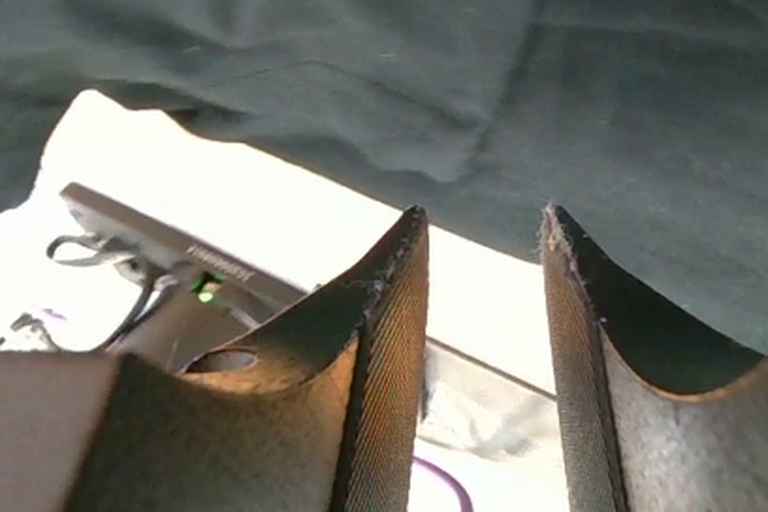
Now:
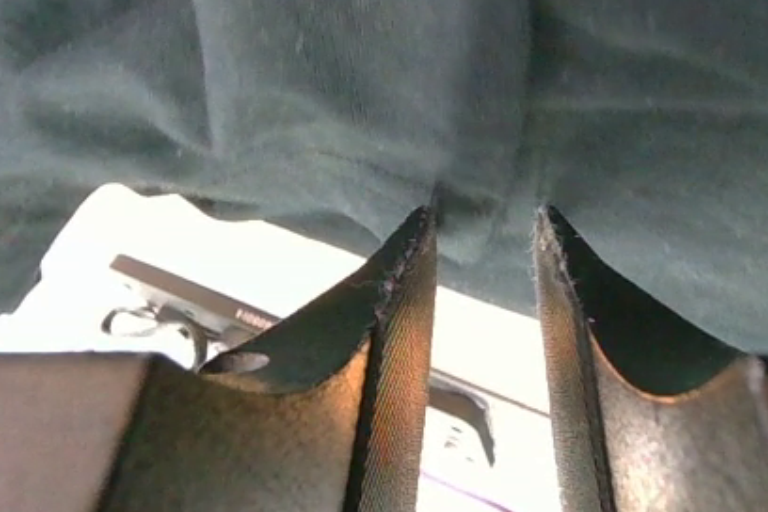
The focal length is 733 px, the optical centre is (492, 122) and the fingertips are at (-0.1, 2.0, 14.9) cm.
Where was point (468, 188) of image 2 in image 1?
[458, 107]
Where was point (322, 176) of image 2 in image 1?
[320, 89]
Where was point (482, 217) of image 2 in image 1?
[465, 133]
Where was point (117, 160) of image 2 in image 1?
[130, 50]
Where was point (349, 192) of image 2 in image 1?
[342, 107]
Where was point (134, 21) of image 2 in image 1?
out of view
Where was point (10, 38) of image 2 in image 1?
out of view
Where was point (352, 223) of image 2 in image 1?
[336, 143]
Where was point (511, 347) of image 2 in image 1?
[462, 290]
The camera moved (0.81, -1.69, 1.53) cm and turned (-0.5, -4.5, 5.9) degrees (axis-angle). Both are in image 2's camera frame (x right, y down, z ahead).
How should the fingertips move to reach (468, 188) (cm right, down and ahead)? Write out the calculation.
Same point in image 1: (458, 107)
Lens distortion: small
Without the rotation = (458, 107) rotated by (0.5, 4.5, -5.9) degrees = (514, 101)
Shift in y = 101 - 188 = -87 px
Pixels from centre = 101 - 122 = -21 px
Depth = (focal length * move down - pixels from centre * move ahead) / shift = (733 * (-1.69) - (-21) * 1.53) / (-87) = (-1238.77 - (-32.13)) / (-87) = -1206.64 / (-87) = 13.9 cm
Right of the camera = (x - centre x) * depth / focal length = (468 - 492) * 13.9 / 733 = -0.5 cm
Down from the camera = (y - centre y) * depth / focal length = (188 - 122) * 13.9 / 733 = 1.3 cm
Offset = (right, down, depth) - fingertips = (-0.5, 1.3, 13.9) - (-0.1, 2.0, 14.9) = (-0.4, -0.7, -1.0) cm
Is that point where the fingertips would close? maybe
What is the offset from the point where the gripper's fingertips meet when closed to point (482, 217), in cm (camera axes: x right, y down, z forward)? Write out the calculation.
Same point in image 1: (465, 133)
Lens distortion: small
Without the rotation = (465, 133) rotated by (0.5, 4.5, -5.9) degrees = (523, 126)
Shift in y = 126 - 217 = -91 px
Pixels from centre = 126 - 122 = 4 px
Depth = (focal length * move down - pixels from centre * move ahead) / shift = (733 * (-1.69) - 4 * 1.53) / (-91) = (-1238.77 - 6.12) / (-91) = -1244.89 / (-91) = 13.7 cm
Right of the camera = (x - centre x) * depth / focal length = (482 - 492) * 13.7 / 733 = -0.2 cm
Down from the camera = (y - centre y) * depth / focal length = (217 - 122) * 13.7 / 733 = 1.8 cm
Offset = (right, down, depth) - fingertips = (-0.2, 1.8, 13.7) - (-0.1, 2.0, 14.9) = (-0.1, -0.2, -1.2) cm
Is that point where the fingertips would close? maybe
